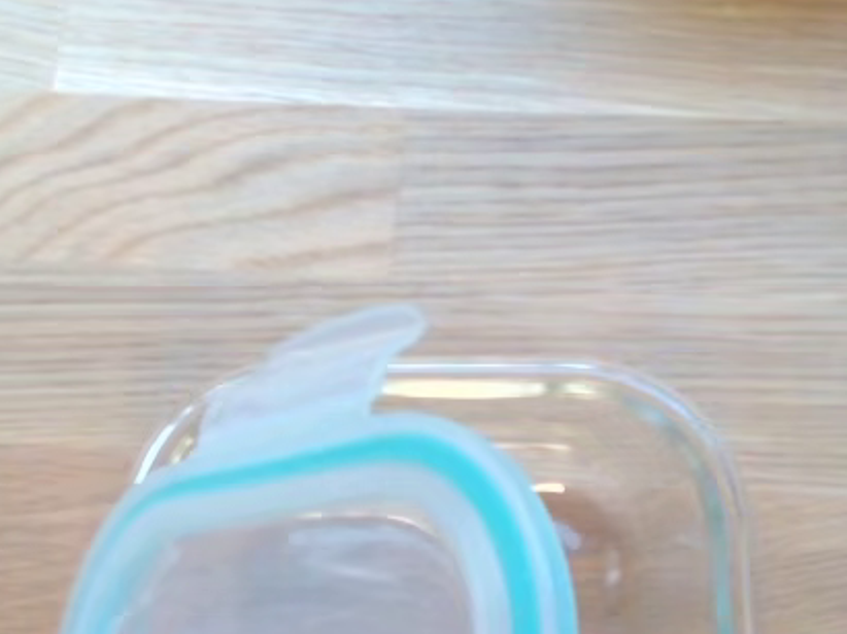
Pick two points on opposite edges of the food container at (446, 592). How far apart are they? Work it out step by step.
Actual size ≈ 16.5 cm
Edge pixels: (77, 592), (747, 592)
Size in pixels = 747 - 77 = 670 px
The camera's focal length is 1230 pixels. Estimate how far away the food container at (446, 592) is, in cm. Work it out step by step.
Distance = focal length × actual size / size in pixels = 1230 × 16.5 / 670 = 30.3 cm
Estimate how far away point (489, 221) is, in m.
0.332
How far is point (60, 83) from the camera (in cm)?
35.1
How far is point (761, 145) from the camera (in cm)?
33.3
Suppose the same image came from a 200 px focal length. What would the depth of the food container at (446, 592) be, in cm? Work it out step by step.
Distance = focal length × actual size / size in pixels = 200 × 16.5 / 670 = 4.9 cm
